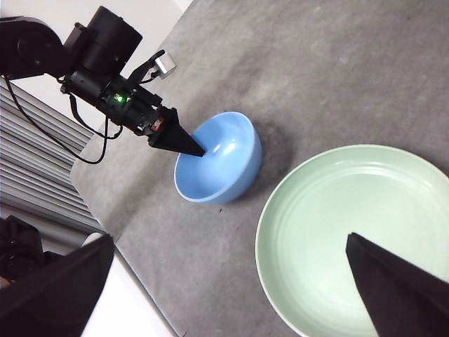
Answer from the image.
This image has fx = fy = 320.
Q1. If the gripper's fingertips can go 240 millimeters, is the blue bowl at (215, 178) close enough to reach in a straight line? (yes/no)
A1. No

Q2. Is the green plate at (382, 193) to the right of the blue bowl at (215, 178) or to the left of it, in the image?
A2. Right

